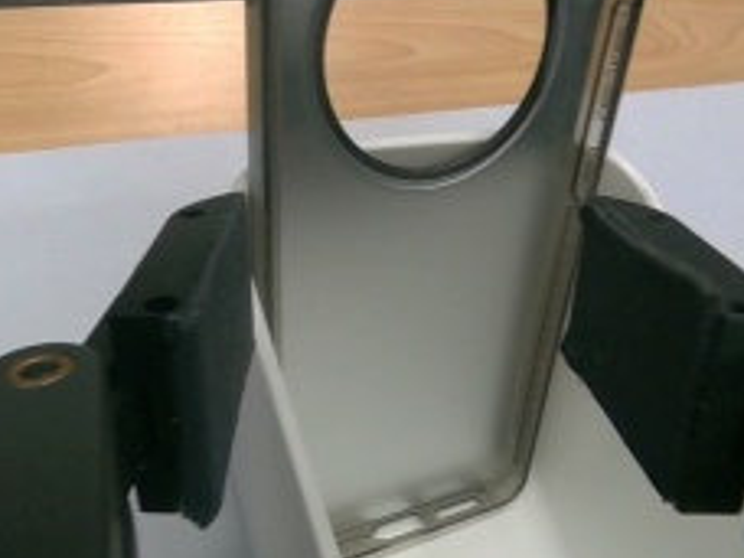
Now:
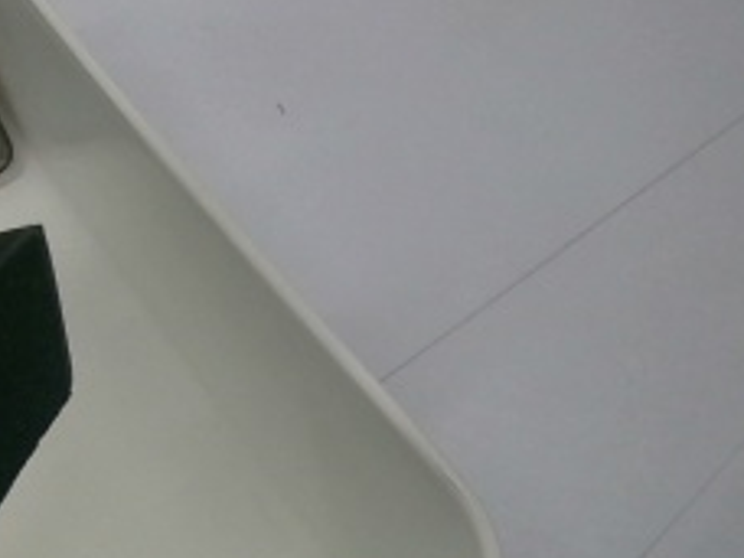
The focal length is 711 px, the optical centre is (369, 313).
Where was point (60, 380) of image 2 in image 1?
on the gripper
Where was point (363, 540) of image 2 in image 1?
out of view
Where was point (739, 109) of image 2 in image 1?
out of view
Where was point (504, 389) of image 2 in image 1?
out of view
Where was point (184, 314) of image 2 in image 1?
out of view
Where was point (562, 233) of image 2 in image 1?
out of view
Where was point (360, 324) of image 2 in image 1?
out of view
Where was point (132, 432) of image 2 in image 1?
out of view
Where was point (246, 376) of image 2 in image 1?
out of view
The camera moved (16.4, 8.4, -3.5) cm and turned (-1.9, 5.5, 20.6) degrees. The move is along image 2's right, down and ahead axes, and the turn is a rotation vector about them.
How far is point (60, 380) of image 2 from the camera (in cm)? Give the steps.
Same point in image 1: it moves with the camera, so can't triangulate
Estimated depth: about 8.8 cm
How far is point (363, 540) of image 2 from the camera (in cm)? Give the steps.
Same point in image 1: out of view, so can't triangulate
Estimated depth: about 16.7 cm
